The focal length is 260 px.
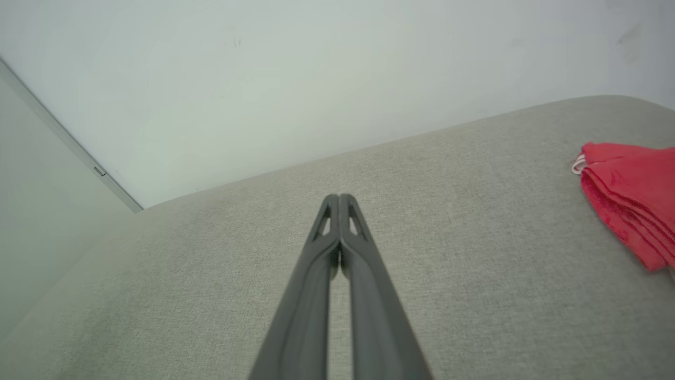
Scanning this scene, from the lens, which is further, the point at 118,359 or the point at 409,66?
the point at 409,66

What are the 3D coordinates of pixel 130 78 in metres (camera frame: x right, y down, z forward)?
(-0.536, -0.283, 0.654)

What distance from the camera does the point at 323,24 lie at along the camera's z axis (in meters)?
0.526

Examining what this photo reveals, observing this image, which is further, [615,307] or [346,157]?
[346,157]

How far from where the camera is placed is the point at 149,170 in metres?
0.834

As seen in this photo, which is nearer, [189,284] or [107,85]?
[189,284]

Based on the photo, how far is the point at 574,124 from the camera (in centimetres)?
33.4

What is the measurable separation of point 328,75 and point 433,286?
502 mm

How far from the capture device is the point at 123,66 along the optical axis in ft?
2.088

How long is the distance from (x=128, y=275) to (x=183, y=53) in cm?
50.0

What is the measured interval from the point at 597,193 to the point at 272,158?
2.145 ft

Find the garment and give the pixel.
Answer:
(632, 195)

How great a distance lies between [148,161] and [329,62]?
0.664 metres

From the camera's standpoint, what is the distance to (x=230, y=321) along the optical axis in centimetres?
26.0

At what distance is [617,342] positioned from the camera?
0.502ft

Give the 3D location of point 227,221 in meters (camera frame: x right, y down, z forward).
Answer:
(-0.180, 0.056, 0.424)

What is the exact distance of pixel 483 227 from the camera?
0.248 m

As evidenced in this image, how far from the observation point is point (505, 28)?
48.3cm
